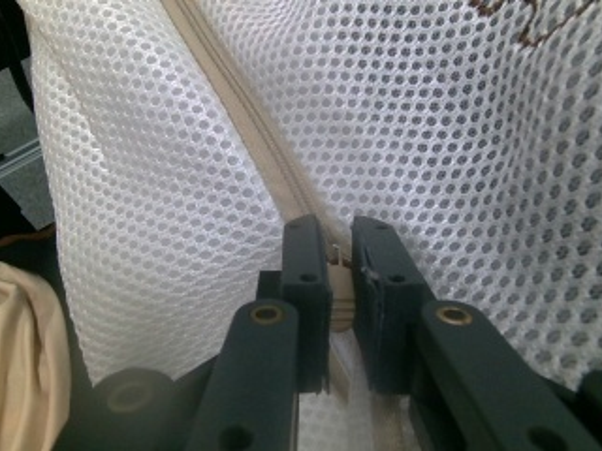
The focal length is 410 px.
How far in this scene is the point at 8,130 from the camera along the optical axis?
4.445ft

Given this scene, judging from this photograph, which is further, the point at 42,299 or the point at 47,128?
the point at 42,299

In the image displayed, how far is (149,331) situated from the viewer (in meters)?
0.129

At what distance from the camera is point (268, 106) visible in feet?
0.439

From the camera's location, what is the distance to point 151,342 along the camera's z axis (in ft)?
0.429

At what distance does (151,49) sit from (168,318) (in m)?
0.084

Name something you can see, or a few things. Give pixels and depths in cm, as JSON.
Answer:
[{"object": "zipper tape", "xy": [249, 121], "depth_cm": 12.6}]

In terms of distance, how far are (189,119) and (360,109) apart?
0.052 meters

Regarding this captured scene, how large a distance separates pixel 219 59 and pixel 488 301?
113mm

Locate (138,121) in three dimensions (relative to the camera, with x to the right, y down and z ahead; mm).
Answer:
(-49, -32, 123)

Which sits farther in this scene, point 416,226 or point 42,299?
point 42,299

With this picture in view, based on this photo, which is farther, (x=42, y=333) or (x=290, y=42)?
(x=42, y=333)

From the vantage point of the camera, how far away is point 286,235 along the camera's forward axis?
0.093 meters

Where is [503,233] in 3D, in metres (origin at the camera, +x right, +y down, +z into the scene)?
(0.049, 0.002, 0.099)

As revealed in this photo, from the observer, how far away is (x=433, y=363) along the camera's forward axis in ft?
0.209

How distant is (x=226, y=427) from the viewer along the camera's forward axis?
0.048 m

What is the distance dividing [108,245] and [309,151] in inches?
2.74

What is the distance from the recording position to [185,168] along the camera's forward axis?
121 millimetres
